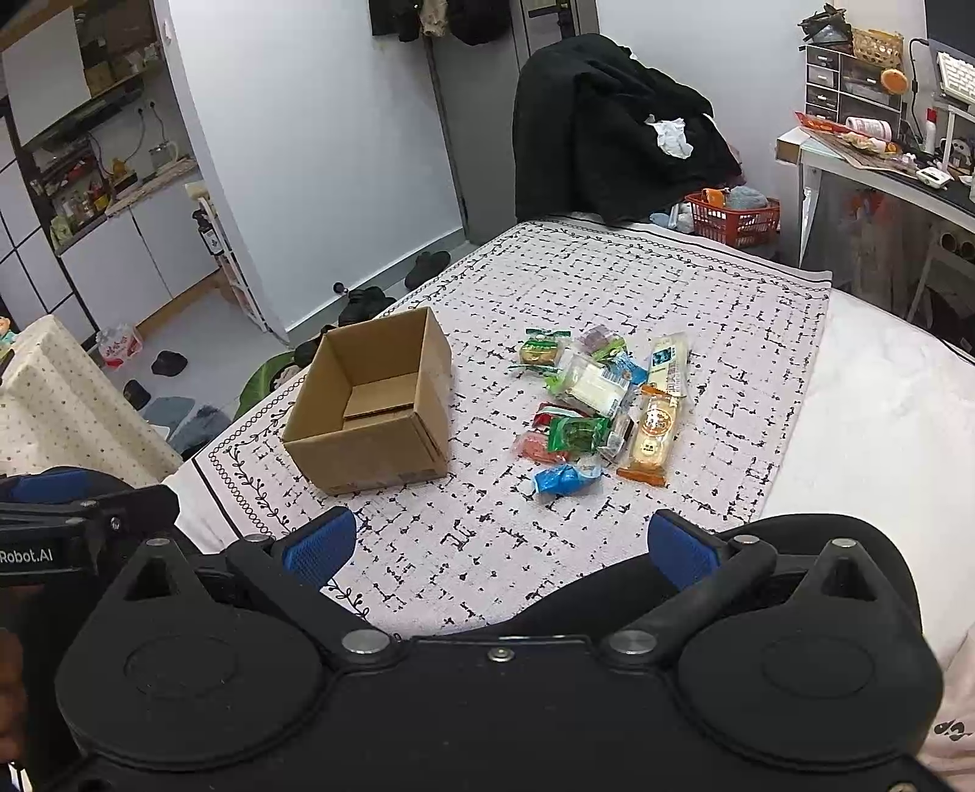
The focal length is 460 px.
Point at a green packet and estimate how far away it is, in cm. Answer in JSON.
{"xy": [580, 435], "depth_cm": 43.7}
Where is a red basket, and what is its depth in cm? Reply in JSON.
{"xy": [739, 229], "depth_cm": 70.2}
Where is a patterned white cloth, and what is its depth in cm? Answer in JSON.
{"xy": [451, 554], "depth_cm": 40.3}
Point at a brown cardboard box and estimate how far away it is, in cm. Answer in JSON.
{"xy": [384, 427], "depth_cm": 40.8}
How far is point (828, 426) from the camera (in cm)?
41.5
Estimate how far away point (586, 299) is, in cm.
66.2
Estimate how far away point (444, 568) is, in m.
0.40
